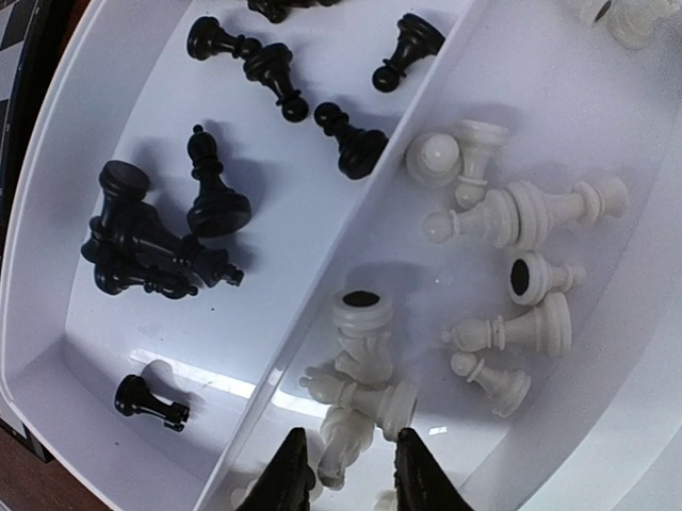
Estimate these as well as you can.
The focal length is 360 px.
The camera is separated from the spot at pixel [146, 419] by 12.9 cm.
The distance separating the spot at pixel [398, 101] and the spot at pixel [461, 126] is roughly 2.3 cm.
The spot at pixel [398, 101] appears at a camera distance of 10.0 cm.
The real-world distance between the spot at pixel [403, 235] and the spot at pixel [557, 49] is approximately 8.1 cm.
